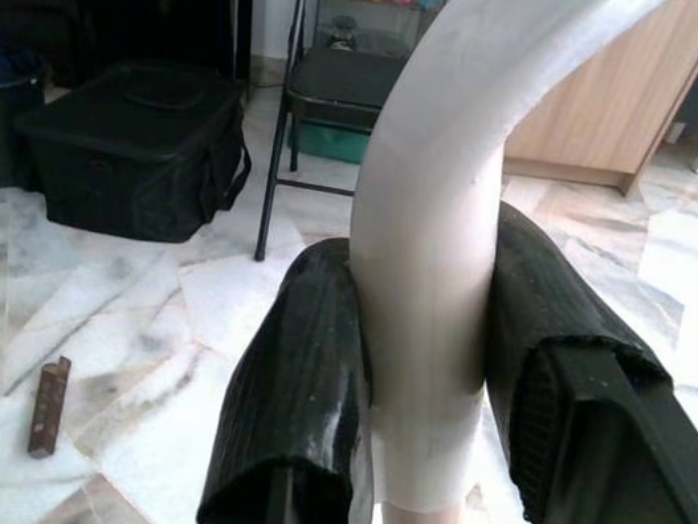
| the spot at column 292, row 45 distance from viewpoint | 109.9 cm. |
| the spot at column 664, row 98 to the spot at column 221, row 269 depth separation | 35.4 cm. |
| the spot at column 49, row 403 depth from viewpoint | 83.9 cm. |
